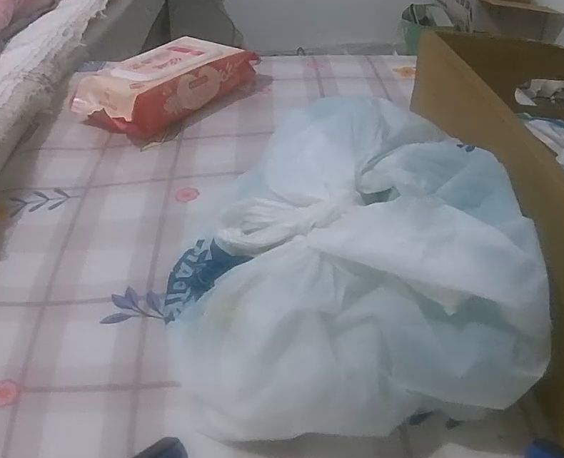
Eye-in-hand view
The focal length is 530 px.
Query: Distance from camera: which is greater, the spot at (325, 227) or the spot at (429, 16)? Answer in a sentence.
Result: The spot at (429, 16) is farther.
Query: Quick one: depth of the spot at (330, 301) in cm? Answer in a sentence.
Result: It's about 23.4 cm away.
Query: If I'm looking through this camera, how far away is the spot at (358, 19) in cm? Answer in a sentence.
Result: That's 195.3 cm.
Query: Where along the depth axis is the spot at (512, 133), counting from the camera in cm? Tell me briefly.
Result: Somewhere near 28.2 cm.
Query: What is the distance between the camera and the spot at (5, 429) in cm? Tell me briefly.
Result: Roughly 26.3 cm from the viewpoint.
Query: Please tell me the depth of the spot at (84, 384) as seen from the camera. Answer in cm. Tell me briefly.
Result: 29.0 cm, roughly.
